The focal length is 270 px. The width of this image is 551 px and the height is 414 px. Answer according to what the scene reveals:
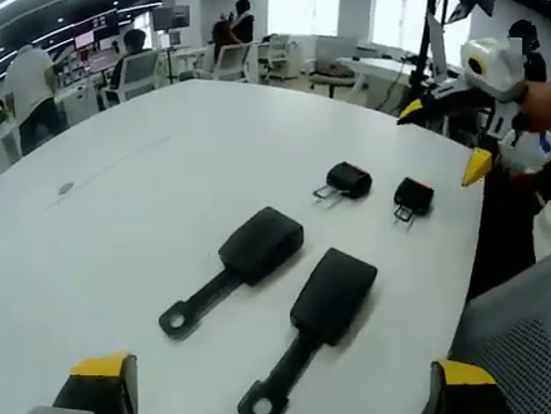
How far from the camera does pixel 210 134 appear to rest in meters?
0.483

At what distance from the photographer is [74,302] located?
196 mm

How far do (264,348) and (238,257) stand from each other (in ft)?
0.261

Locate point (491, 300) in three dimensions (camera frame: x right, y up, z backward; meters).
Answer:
(0.208, -0.084, -0.180)

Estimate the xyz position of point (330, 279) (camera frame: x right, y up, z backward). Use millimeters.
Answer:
(43, -57, -200)

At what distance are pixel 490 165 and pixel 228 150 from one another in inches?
14.76

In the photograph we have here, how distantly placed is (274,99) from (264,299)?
1.915ft

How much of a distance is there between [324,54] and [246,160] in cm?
393.3

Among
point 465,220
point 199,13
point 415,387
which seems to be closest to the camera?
point 415,387

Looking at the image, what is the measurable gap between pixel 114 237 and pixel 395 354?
0.313m

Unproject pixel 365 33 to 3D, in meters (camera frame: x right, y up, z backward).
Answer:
(1.397, 2.828, -3.414)

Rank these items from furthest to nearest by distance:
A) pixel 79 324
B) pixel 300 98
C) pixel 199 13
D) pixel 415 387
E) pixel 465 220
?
1. pixel 199 13
2. pixel 300 98
3. pixel 465 220
4. pixel 79 324
5. pixel 415 387

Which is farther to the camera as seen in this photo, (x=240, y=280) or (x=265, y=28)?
(x=265, y=28)

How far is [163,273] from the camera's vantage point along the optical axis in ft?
0.765

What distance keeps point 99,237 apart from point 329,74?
2657 millimetres

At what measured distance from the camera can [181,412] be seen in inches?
5.34

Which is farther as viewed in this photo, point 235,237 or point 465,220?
point 465,220

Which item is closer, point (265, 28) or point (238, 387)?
point (238, 387)

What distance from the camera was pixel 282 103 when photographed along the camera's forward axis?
644 mm

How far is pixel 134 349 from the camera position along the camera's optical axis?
0.558 feet

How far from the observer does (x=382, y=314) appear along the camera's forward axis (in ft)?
0.663

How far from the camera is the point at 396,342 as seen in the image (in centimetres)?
18.0

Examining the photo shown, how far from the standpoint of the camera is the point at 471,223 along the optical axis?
301mm
